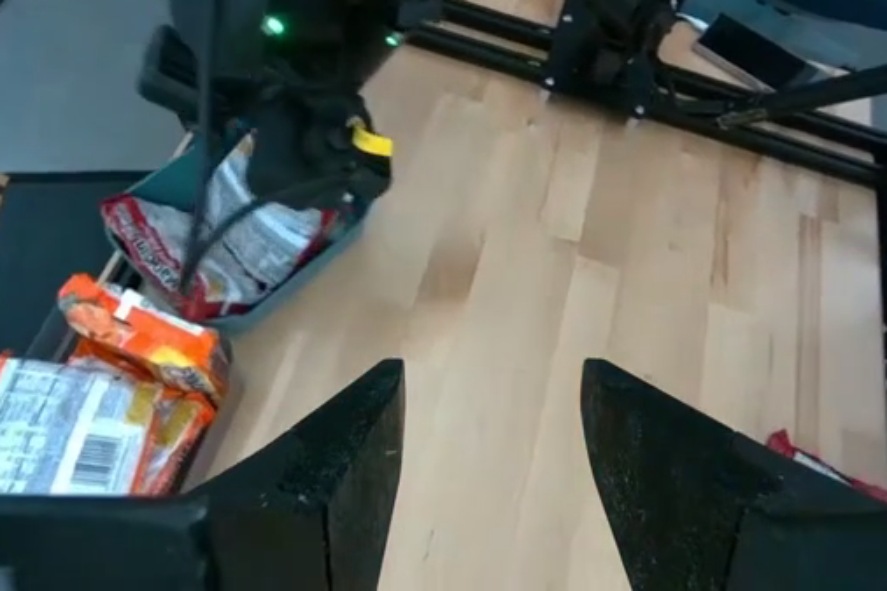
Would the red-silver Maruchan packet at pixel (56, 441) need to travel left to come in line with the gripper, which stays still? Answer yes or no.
no
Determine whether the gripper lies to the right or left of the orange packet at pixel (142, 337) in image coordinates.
right
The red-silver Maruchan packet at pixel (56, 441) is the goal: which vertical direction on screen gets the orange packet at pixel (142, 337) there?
down
